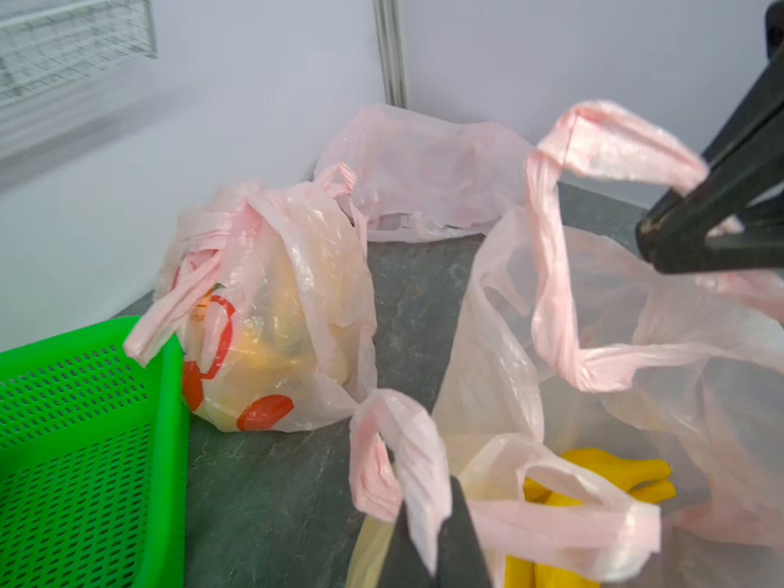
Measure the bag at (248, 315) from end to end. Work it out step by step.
True span ≈ 21.6 cm
Endpoints: (238, 184), (257, 429)
Span in pixels = √((257 - 238)² + (429 - 184)²) = 246 px
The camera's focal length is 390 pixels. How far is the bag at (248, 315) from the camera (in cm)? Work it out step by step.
Depth = focal length · true span / span in pixels = 390 · 21.6 / 246 = 34.2 cm
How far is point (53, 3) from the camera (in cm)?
37.6
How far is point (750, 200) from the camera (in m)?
0.098
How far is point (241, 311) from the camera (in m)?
0.337
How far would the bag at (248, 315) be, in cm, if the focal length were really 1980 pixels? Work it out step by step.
Depth = focal length · true span / span in pixels = 1980 · 21.6 / 246 = 173.9 cm
